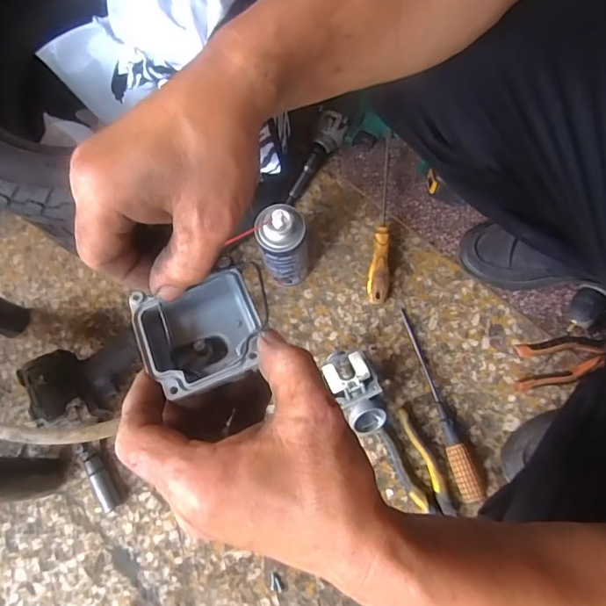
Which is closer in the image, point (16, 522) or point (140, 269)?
point (140, 269)

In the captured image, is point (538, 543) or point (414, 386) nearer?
point (538, 543)

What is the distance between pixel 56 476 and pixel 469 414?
0.531 metres

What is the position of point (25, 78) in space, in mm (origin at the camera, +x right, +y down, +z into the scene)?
(-349, -283, 623)

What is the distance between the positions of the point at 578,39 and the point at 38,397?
2.137 feet

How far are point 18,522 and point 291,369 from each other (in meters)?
0.585

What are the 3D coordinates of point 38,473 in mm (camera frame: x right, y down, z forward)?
(-316, 204, 591)

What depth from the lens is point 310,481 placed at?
0.207m

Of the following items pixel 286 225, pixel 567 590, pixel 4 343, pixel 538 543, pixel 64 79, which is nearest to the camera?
pixel 567 590

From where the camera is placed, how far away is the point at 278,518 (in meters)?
0.205

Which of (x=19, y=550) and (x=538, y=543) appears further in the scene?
(x=19, y=550)

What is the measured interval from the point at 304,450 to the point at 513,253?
51.8 cm

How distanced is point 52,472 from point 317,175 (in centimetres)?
53.1

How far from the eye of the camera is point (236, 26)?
0.230 metres

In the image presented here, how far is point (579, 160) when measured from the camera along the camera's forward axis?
1.286 ft

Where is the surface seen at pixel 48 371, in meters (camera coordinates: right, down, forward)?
(-0.313, 0.084, 0.609)

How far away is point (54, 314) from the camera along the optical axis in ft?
2.271

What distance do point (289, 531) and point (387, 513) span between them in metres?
0.045

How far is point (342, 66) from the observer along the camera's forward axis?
26.9cm

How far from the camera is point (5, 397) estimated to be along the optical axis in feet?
2.154

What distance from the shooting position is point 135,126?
0.711 feet

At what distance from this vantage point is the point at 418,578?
0.680ft

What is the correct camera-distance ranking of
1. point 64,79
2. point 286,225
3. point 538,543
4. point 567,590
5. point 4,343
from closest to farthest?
point 567,590 < point 538,543 < point 286,225 < point 64,79 < point 4,343
